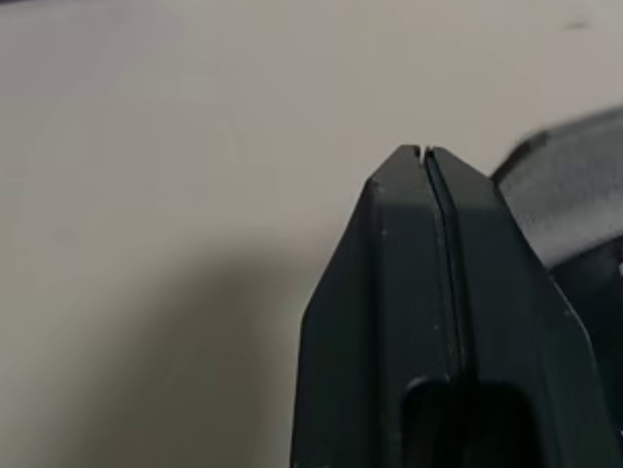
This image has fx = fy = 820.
closer to camera (the point at (x=344, y=264) vs the point at (x=44, y=342)) - The point at (x=344, y=264)
measured distance the point at (x=44, y=342) to the point at (x=241, y=404) - 3.7 centimetres
depth at the point at (x=414, y=442) - 7.8 centimetres
range to the point at (x=265, y=152) - 17.3 centimetres
the point at (x=414, y=442) → the point at (x=514, y=135) length - 11.4 centimetres
the point at (x=514, y=135) or the point at (x=241, y=404) in front - The point at (x=241, y=404)
